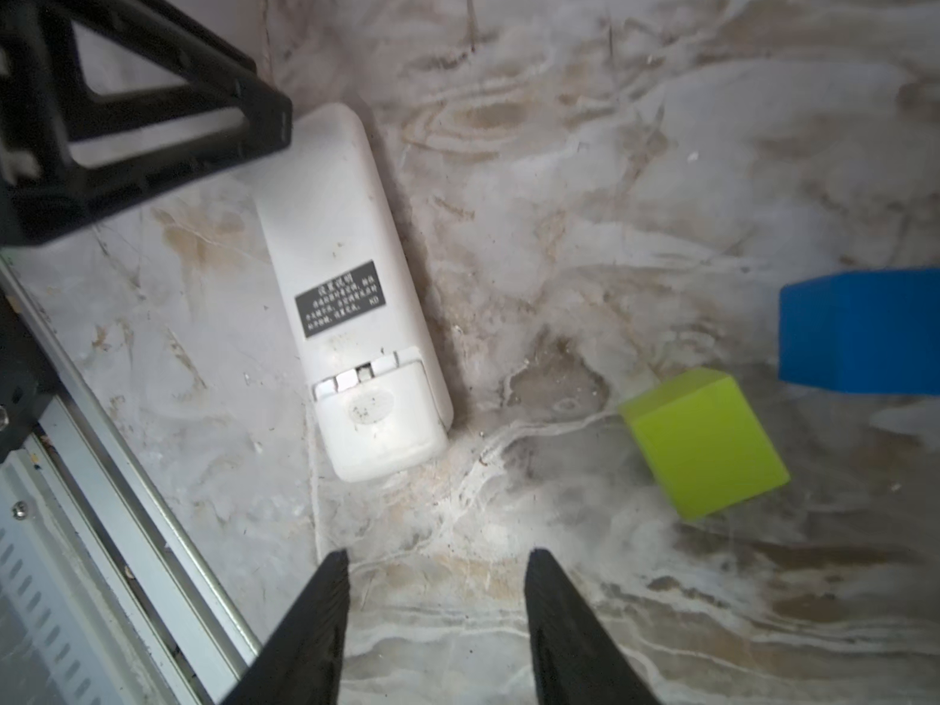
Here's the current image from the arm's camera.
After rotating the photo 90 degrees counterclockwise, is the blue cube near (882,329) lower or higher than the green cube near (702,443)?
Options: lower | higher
higher
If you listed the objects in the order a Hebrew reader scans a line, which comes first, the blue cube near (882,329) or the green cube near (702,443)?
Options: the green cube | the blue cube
the blue cube
